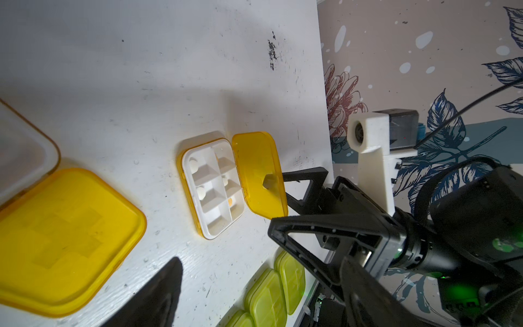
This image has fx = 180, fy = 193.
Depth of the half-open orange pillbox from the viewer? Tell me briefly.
It's 21.9 centimetres away.
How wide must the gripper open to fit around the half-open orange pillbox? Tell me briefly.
Somewhere near 10.5 centimetres.
